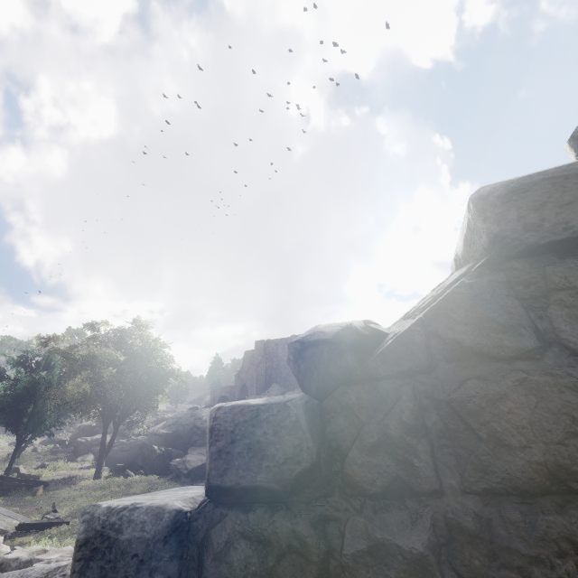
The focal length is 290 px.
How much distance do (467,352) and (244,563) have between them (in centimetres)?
138

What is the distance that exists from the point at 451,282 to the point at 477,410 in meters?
0.74

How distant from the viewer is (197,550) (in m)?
1.37

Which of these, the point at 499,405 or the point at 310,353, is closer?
the point at 499,405

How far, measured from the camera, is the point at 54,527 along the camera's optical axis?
484 inches

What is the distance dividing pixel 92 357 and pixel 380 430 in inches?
1089

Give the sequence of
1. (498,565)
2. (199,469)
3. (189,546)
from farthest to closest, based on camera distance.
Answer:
(199,469) > (189,546) > (498,565)

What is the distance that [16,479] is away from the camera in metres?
18.9

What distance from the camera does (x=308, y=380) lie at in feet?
5.23

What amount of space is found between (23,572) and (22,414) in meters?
33.0

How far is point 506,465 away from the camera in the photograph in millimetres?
1138

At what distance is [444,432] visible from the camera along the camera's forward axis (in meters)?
1.24

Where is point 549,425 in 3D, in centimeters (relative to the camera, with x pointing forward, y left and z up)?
(114, -103, -54)

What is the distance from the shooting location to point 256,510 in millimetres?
1355

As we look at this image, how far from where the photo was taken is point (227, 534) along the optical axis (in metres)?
1.36

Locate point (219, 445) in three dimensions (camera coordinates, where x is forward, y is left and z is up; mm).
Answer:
(1492, 357, -809)

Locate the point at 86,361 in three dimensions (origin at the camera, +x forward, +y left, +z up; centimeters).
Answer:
(2369, 1662, -596)

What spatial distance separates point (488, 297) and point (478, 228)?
1.47 feet

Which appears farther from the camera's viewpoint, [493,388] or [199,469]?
[199,469]

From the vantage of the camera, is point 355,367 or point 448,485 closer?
point 448,485

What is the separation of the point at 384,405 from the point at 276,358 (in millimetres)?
34177

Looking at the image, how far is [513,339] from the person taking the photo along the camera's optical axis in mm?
1294

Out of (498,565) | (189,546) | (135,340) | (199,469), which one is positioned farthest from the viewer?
(135,340)
